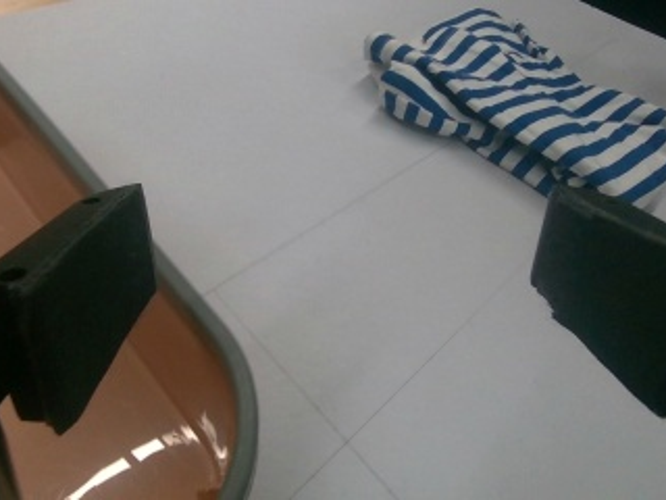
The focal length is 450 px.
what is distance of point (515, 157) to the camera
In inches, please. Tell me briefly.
Maybe 11.9 inches.

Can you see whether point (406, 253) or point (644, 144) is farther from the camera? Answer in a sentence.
I'd go with point (644, 144).

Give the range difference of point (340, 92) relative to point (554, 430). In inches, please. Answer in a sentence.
That's about 5.2 inches.

